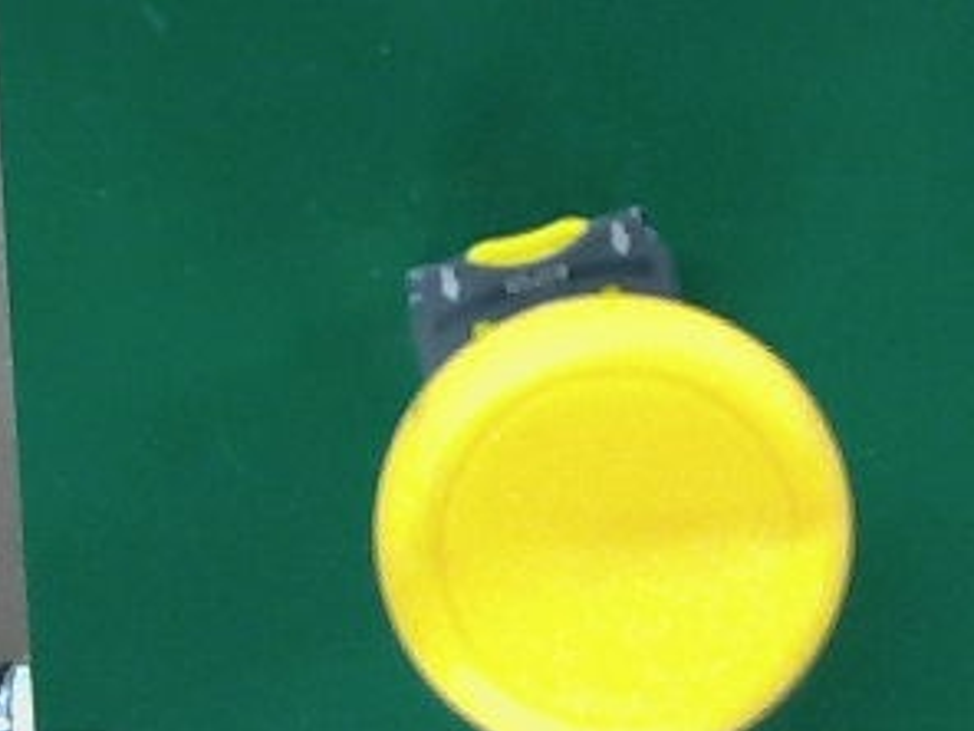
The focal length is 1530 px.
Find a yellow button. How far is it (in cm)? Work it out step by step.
Pixel: (613, 505)
Edges: (376, 530), (850, 530)
Size in pixels = 850 - 376 = 474 px
Physical size ≈ 4.7 cm
Depth = focal length * physical size / size in pixels = 1530 * 4.7 / 474 = 15.2 cm
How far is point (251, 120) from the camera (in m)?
0.188
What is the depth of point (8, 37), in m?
0.186
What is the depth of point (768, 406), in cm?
15.0
